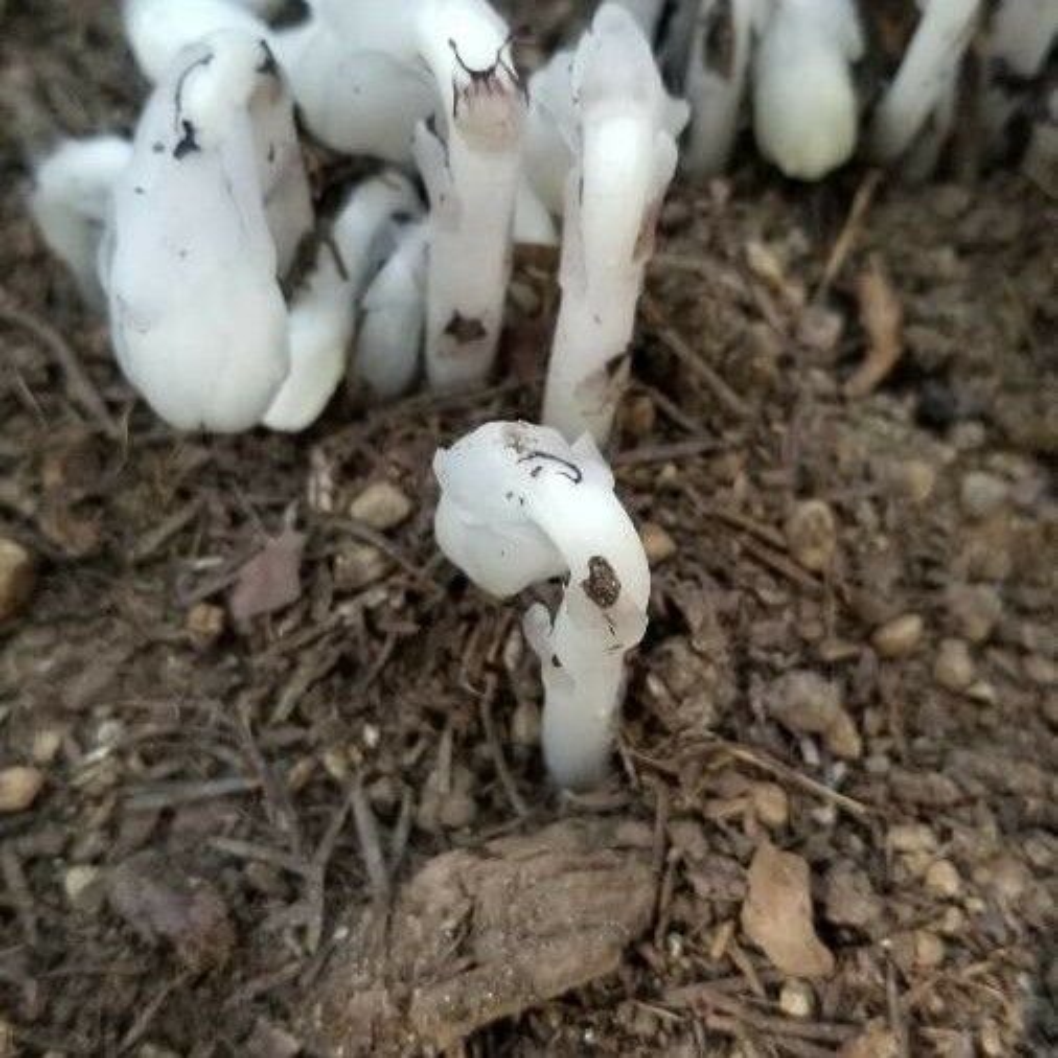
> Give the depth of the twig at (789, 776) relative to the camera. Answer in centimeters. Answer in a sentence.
Along the camera's viewing axis, the twig at (789, 776) is 22.4cm out.
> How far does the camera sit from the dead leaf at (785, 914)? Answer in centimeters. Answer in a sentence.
Relative to the camera, the dead leaf at (785, 914) sits at a depth of 21.5cm.
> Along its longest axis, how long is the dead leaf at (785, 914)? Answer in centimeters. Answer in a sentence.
The true length of the dead leaf at (785, 914), not its pixel size, is 1.3cm.
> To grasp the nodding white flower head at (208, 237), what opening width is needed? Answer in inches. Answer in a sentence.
Side to side, the width of the nodding white flower head at (208, 237) is about 0.7in.
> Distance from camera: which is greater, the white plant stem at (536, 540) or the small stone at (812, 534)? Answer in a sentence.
Out of the white plant stem at (536, 540) and the small stone at (812, 534), the one further from the camera is the small stone.
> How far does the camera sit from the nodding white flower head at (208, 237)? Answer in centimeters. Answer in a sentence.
The estimated depth of the nodding white flower head at (208, 237) from the camera is 21.4cm.
